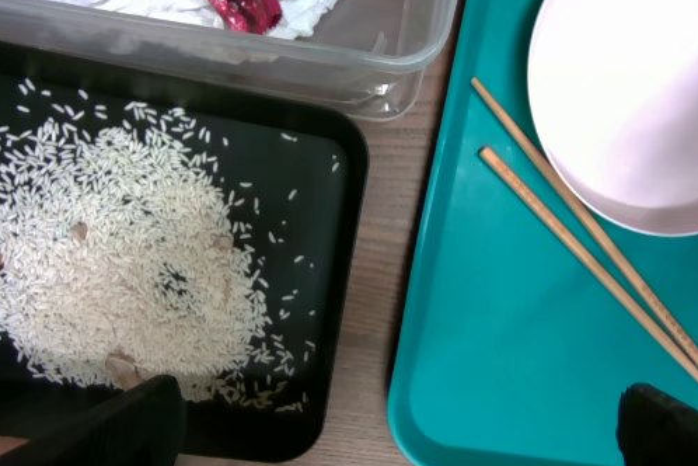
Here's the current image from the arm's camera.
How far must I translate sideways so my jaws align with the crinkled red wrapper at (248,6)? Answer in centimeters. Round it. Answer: Left: 8 centimeters
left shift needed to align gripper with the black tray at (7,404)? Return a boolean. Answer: True
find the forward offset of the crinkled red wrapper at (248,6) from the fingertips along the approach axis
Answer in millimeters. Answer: Around 180 millimeters
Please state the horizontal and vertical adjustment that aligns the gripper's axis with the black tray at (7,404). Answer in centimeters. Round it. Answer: Left: 22 centimeters; down: 12 centimeters
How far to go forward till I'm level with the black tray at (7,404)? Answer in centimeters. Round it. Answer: Around 11 centimeters
